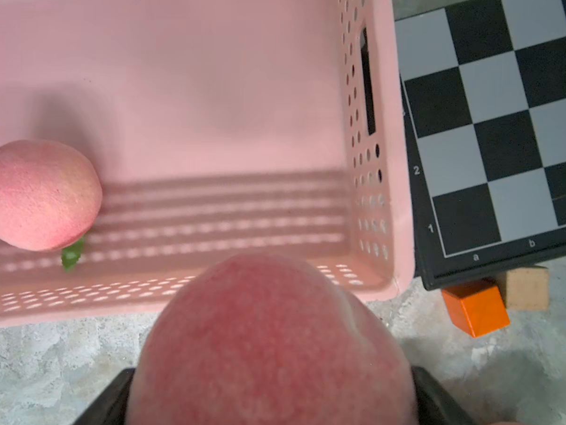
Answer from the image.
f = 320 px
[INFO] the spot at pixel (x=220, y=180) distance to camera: 26.1 centimeters
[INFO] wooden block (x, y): (x=523, y=288)
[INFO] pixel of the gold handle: No gold handle visible
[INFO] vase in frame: No
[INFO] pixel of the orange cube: (x=476, y=308)
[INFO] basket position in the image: (x=20, y=316)
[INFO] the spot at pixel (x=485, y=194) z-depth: 22.7 centimeters
